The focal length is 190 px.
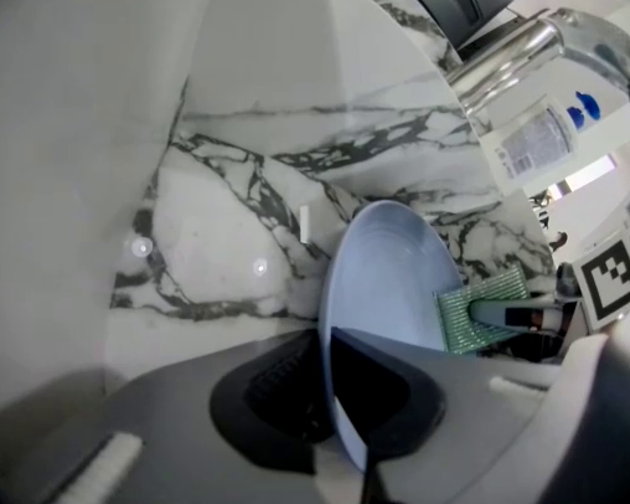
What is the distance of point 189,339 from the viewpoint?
7.6cm

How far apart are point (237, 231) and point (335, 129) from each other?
10.2 cm

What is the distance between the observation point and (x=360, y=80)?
3.37 inches

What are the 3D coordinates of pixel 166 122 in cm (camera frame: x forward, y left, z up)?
(7.9, 9.0, 7.7)

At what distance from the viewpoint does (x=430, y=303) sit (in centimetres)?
20.6

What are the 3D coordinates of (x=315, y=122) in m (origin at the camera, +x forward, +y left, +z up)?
(0.115, 0.000, 0.092)

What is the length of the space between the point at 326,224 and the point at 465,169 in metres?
0.162

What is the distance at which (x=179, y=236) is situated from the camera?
88 mm

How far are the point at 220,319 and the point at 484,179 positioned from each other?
28.6cm

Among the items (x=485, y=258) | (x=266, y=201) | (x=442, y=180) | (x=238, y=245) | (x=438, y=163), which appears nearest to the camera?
(x=238, y=245)

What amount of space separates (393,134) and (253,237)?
0.431 feet

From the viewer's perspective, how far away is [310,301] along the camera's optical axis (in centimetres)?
12.2

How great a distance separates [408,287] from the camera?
0.186 m

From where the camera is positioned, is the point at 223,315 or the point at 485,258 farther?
the point at 485,258

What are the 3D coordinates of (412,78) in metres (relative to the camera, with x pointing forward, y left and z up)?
(0.081, -0.062, 0.108)

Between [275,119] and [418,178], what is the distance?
0.492ft

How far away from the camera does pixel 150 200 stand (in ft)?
0.272

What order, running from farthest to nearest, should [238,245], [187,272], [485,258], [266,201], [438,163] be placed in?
[485,258] > [438,163] > [266,201] > [238,245] > [187,272]

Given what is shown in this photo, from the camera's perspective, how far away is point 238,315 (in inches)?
3.70

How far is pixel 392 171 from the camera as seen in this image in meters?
0.164

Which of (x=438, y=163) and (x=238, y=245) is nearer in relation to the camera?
(x=238, y=245)

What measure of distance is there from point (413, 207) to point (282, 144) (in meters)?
0.184

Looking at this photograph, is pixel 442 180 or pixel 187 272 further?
pixel 442 180
